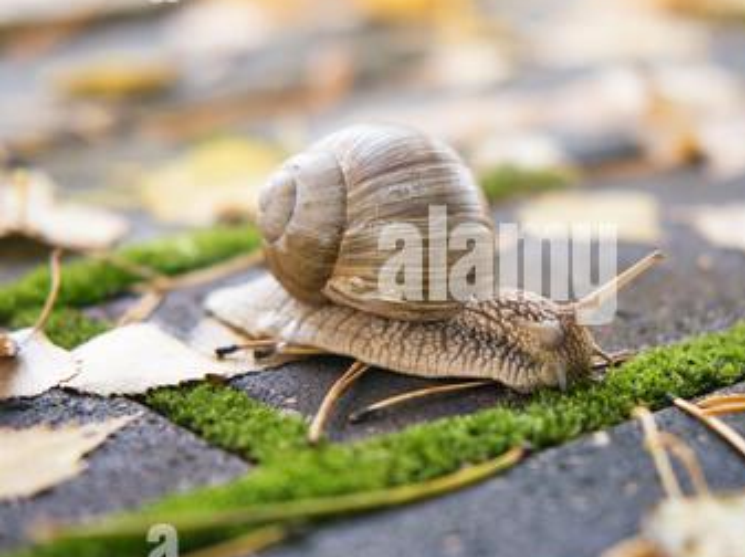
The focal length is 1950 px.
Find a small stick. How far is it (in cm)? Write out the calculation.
Location: (295, 505)
Endpoints: (34, 536), (525, 452)
Apparent size = √((525 − 34)² + (536 − 452)²) = 498 px
True size ≈ 7.0 cm
Distance = focal length × true size ÷ apparent size = 1950 × 7.0 ÷ 498 = 27.4 cm
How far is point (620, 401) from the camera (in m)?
0.30
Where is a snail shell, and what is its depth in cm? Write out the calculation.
Location: (357, 215)
Endpoints: (259, 226), (487, 211)
Apparent size = √((487 − 259)² + (226 − 211)²) = 228 px
True size ≈ 3.8 cm
Distance = focal length × true size ÷ apparent size = 1950 × 3.8 ÷ 228 = 32.5 cm
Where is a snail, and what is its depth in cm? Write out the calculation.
Location: (352, 277)
Endpoints: (259, 206), (609, 361)
Apparent size = √((609 − 259)² + (361 − 206)²) = 383 px
True size ≈ 6.2 cm
Distance = focal length × true size ÷ apparent size = 1950 × 6.2 ÷ 383 = 31.6 cm
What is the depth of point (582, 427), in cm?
29.4
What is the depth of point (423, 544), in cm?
26.8
